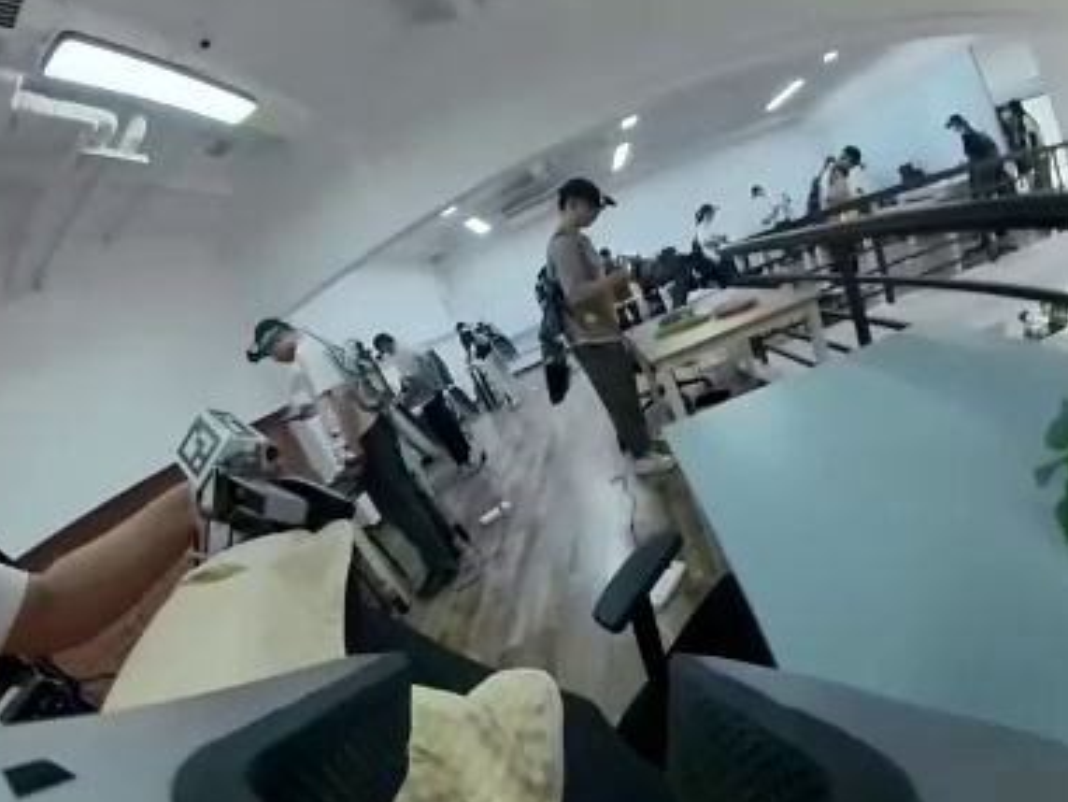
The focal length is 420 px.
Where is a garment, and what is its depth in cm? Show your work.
Position in the image: (606, 365)
Endpoints: (598, 344), (649, 447)
Apparent size = sqrt((649 - 598)**2 + (447 - 344)**2) = 115 px
True size ~ 66.5 cm
Depth = focal length * true size / apparent size = 420 * 66.5 / 115 = 242.9 cm
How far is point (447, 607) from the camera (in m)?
2.216
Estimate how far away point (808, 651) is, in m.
0.365
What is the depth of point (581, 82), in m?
2.381
